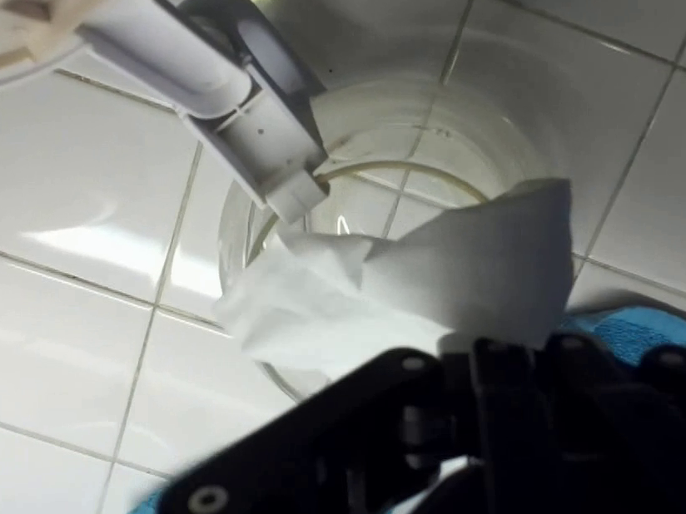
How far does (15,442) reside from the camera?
1.352ft

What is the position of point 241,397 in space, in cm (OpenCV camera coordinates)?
(-6.2, 8.7, 38.5)

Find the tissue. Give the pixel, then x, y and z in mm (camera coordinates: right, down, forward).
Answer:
(388, 286), at (12, 8, 163)

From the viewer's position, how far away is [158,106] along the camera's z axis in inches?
13.27

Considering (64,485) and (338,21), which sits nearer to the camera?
(338,21)

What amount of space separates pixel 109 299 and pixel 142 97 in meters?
0.121

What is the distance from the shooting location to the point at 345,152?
332 mm

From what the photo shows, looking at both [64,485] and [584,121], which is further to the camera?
[64,485]

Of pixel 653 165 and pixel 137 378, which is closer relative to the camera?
pixel 653 165

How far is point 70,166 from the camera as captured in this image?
35.3 centimetres

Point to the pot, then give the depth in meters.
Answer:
(388,205), 0.338 meters

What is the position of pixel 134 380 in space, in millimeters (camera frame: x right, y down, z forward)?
(-127, 76, 390)

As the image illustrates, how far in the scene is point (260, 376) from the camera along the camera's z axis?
38.0cm

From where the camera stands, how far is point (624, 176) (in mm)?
321

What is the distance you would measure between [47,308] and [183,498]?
33.0cm

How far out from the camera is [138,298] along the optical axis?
37.3 cm

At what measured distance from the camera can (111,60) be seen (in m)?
0.163

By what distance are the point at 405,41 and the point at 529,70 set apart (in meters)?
0.066

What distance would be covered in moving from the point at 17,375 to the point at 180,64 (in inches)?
11.76
